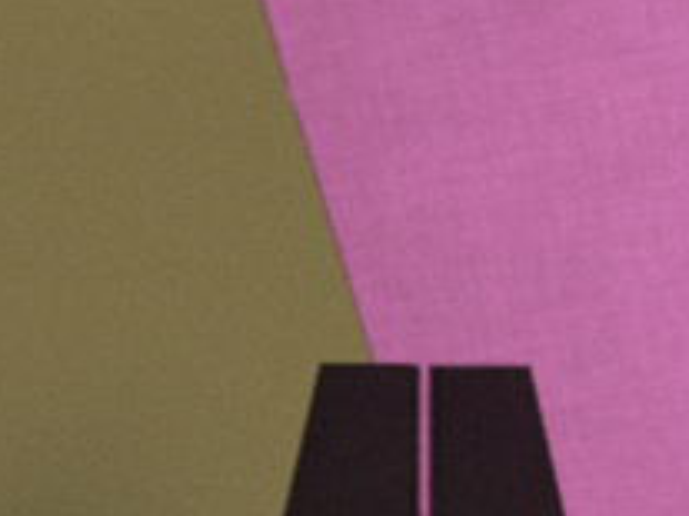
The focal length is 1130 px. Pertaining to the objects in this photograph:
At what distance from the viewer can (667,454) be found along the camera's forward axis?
0.389 m

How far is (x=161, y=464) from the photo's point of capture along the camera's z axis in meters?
1.589

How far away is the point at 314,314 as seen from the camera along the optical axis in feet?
4.685

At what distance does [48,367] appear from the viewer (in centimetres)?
154.4

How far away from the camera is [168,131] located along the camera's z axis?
1.345 m
